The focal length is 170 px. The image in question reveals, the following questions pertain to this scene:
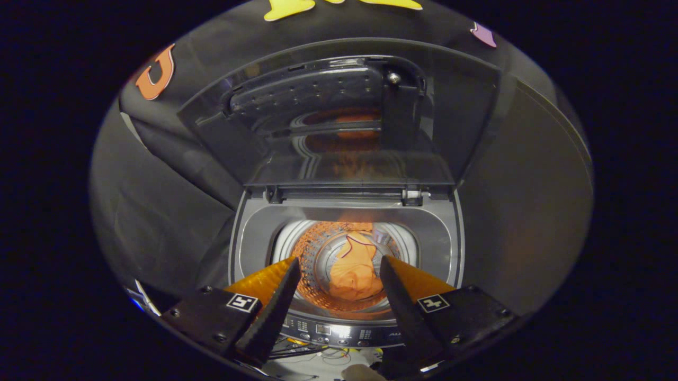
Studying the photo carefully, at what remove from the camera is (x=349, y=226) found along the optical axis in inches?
11.19

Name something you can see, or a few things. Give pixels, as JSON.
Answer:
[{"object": "orange garment", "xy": [354, 270]}, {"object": "grey top-loading washing machine", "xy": [429, 233]}]

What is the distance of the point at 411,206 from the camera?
0.212 metres

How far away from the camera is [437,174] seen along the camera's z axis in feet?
0.635

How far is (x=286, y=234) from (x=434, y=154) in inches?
11.04

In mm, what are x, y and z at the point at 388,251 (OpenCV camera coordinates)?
(72, 107, 253)

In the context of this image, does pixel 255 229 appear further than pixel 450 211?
Yes

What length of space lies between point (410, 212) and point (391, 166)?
0.076 meters

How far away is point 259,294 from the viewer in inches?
3.20

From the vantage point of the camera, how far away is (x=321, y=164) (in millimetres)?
218

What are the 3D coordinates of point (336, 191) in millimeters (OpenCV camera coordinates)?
(-11, -2, 247)

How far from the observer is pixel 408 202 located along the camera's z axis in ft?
0.706

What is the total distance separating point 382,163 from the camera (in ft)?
0.655

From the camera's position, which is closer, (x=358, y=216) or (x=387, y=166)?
(x=387, y=166)

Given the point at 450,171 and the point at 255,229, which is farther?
the point at 255,229

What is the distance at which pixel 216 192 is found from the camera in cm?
81.1

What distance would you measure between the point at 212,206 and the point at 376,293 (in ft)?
3.486

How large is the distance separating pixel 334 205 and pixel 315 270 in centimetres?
13.2
